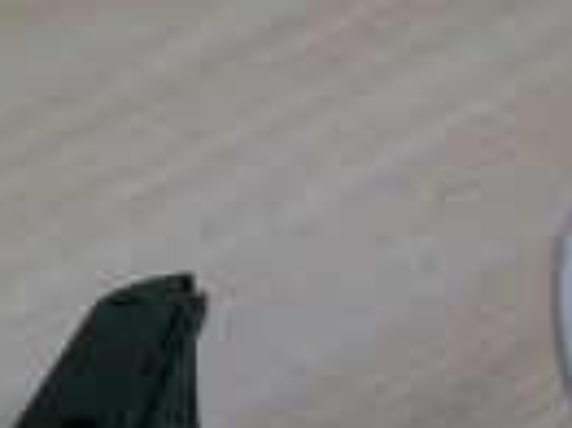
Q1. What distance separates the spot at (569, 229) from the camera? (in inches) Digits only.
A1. 6.2

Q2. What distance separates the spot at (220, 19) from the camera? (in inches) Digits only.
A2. 6.9

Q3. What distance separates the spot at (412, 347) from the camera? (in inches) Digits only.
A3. 5.5

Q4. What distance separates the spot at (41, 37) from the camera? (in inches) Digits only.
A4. 6.6

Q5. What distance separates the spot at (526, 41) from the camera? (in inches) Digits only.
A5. 7.2

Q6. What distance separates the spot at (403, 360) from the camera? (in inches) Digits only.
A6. 5.4

